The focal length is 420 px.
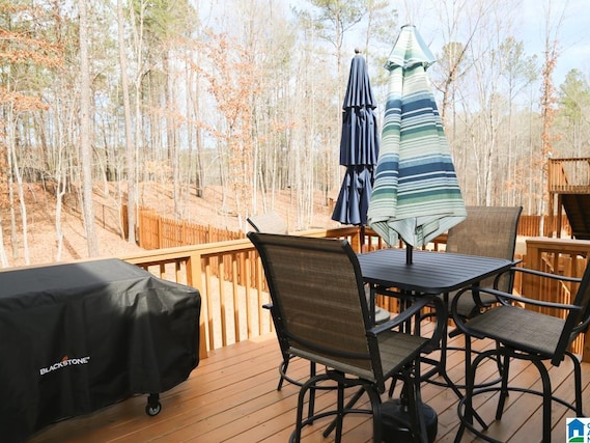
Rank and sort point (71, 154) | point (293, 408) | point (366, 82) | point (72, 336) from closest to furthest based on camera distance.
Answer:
point (72, 336) < point (293, 408) < point (366, 82) < point (71, 154)

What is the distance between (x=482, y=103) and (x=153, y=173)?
556 inches

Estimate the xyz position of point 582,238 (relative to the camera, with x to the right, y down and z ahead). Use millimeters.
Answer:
(8867, 513, 12735)

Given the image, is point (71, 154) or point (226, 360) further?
point (71, 154)

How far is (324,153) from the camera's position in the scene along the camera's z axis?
63.2 feet

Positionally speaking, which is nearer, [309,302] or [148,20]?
[309,302]

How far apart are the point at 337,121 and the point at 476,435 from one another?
15.8 meters

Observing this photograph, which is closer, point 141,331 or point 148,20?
point 141,331

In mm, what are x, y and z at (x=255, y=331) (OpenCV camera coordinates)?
(-702, 1963, 7434)

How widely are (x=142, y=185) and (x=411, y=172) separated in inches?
543

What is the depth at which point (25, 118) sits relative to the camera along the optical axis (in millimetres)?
11524

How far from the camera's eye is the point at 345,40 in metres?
15.3

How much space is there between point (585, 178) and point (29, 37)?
56.9 ft

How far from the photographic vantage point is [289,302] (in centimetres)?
183

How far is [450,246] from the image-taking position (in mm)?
3304

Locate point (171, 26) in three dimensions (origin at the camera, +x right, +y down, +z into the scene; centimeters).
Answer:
(-395, -624, 1337)

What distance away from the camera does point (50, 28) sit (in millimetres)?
10202

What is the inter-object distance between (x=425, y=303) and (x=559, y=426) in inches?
47.5

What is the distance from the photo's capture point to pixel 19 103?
980cm

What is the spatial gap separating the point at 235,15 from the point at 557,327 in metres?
13.2

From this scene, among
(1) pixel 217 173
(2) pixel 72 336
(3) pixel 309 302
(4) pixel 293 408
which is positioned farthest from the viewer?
(1) pixel 217 173

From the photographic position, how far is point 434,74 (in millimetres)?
16469

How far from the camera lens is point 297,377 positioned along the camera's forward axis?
3.01 m
